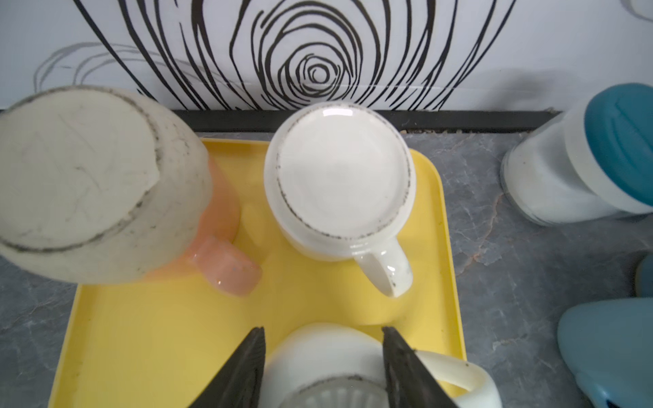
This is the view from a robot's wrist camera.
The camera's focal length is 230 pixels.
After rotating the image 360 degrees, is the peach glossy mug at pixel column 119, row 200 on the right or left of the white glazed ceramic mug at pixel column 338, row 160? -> left
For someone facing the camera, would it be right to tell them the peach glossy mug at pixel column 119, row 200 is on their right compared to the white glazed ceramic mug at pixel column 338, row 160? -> yes
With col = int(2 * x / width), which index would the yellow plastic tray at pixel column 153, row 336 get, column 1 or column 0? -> column 0
